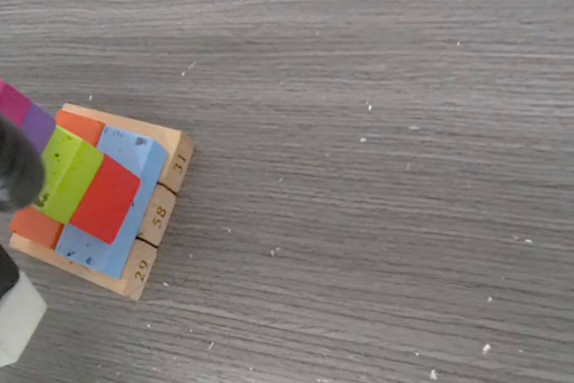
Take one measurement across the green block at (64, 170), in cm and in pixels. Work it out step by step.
Actual size ≈ 2.9 cm
Endpoints: (40, 211), (83, 139)
Size in the image = sqrt((83 - 40)^2 + (211 - 139)^2) = 84 px
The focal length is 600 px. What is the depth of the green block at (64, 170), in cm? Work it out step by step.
Depth = focal length * actual size / size in the image = 600 * 2.9 / 84 = 20.7 cm
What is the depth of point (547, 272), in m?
0.222
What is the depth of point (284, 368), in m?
0.249
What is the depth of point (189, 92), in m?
0.299
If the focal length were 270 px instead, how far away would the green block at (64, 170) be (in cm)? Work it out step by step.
Depth = focal length * actual size / size in the image = 270 * 2.9 / 84 = 9.3 cm
